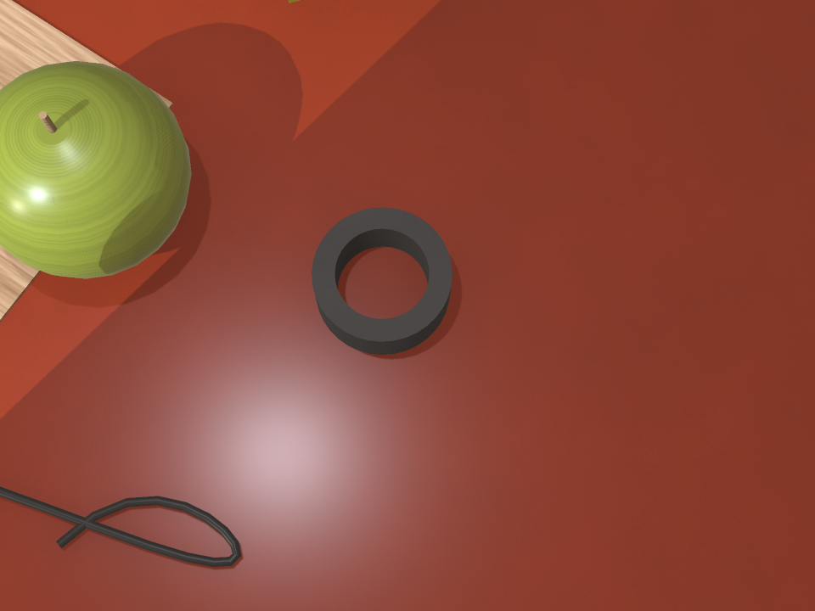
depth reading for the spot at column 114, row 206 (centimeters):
35.8
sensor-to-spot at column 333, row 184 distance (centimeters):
42.1
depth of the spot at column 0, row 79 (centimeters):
43.1
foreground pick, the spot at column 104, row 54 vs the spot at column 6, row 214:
spot at column 6, row 214
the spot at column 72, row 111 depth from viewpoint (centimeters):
35.6
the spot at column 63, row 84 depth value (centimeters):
36.1
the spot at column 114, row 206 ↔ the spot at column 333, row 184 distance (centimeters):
9.1
